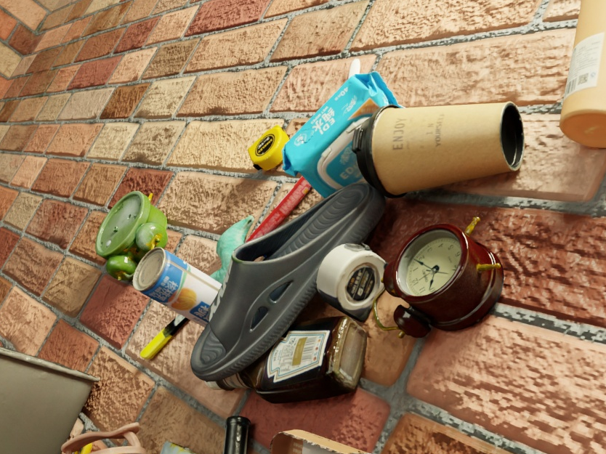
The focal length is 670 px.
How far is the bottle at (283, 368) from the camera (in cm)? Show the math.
Opposite edges: (208, 383), (365, 352)
True size parallel to the image plane ≈ 16.2 cm
Size in pixels = √((365 − 208)² + (383 − 352)²) = 160 px
Distance from the camera = focal length × true size ÷ size in pixels = 670 × 16.2 ÷ 160 = 67.8 cm
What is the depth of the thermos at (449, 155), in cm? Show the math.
Opposite edges: (356, 160), (523, 123)
True size parallel to the image plane ≈ 16.1 cm
Size in pixels = √((523 − 356)² + (160 − 123)²) = 171 px
Distance from the camera = focal length × true size ÷ size in pixels = 670 × 16.1 ÷ 171 = 63.1 cm
